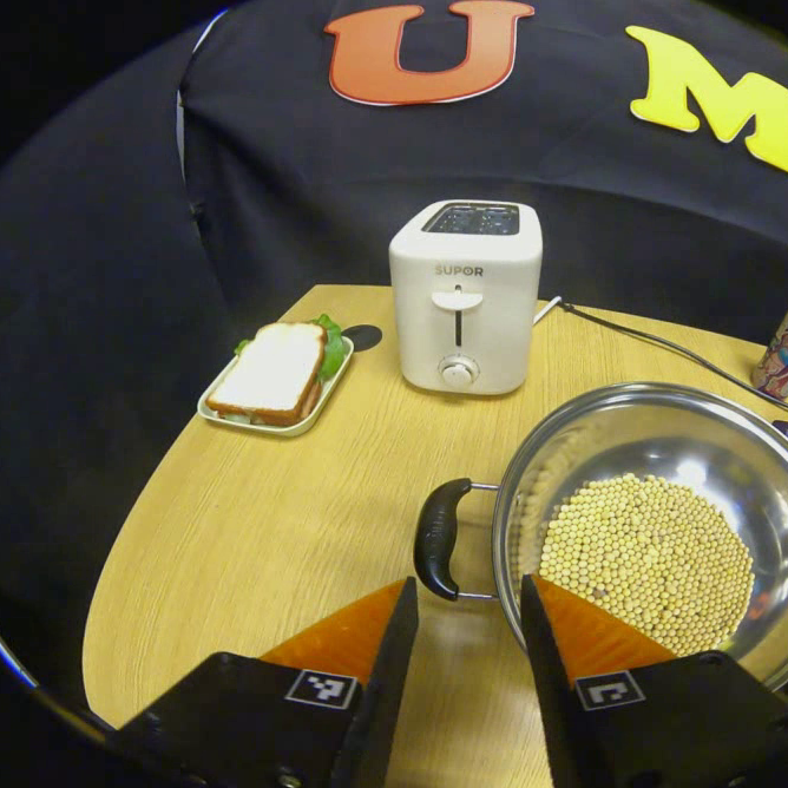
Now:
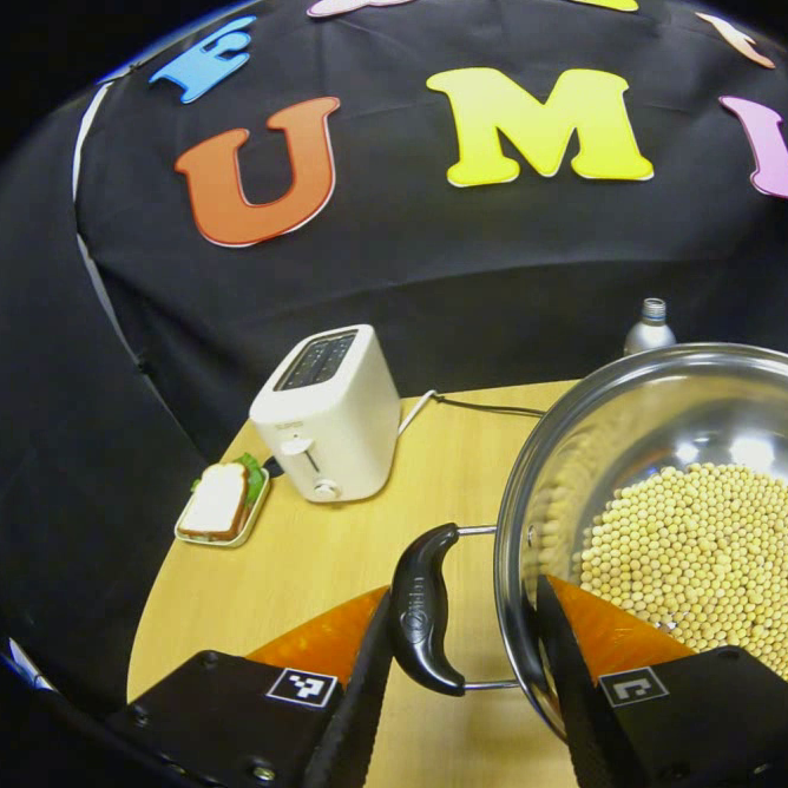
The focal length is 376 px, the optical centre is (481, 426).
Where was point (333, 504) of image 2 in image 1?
[450, 395]
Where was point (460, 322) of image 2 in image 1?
[596, 242]
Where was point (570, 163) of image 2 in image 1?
[744, 139]
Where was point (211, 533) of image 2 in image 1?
[259, 412]
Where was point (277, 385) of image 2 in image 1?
[424, 228]
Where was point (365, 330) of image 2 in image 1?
[525, 208]
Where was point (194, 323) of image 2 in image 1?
[280, 175]
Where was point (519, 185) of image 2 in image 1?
[693, 139]
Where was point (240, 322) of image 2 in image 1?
[340, 180]
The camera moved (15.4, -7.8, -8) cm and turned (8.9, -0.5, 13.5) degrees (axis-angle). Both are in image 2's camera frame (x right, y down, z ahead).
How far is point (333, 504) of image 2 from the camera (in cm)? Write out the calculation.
In image 1: (450, 395)
Lens distortion: too large to triangulate
Depth ≈ 43.6 cm
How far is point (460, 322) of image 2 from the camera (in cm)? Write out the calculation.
In image 1: (596, 242)
Lens distortion: too large to triangulate
Depth ≈ 65.2 cm
